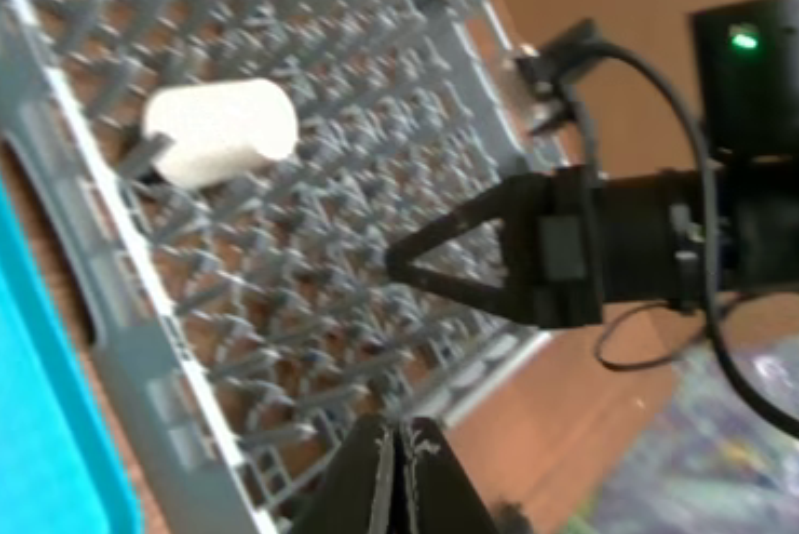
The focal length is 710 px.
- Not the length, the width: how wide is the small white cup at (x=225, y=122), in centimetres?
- It measures about 8.7 centimetres.
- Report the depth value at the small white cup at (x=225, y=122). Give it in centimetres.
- The camera is 46.9 centimetres from the small white cup at (x=225, y=122).
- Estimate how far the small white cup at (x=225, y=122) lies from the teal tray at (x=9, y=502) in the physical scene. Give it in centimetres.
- Just about 26.2 centimetres.
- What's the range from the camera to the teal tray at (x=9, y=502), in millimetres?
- I'd say 406 millimetres.
